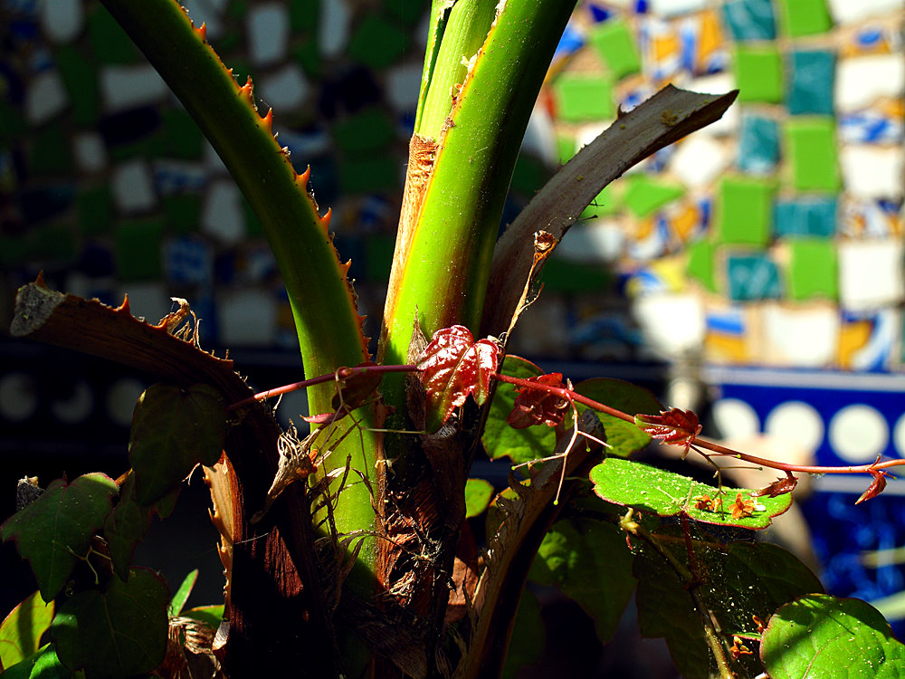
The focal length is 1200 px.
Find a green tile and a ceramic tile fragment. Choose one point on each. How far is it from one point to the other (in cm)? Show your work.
Green tile: at (80, 84), depth ≈ 81.6 cm
Ceramic tile fragment: at (131, 87), depth ≈ 81.0 cm
Offset across the image ≈ 3.7 cm
Depth offset = 81.6 - 81.0 = 0.6 cm
Straight-line distance = √(offset across the image² + depth offset²) = √(3.7² + 0.6²) = 3.7 cm
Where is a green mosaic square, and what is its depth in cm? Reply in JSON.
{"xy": [813, 154], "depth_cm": 70.6}
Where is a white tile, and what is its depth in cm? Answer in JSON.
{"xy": [801, 335], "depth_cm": 71.3}
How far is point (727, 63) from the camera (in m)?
0.713
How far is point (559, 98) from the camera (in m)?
0.747
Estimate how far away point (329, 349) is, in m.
0.345
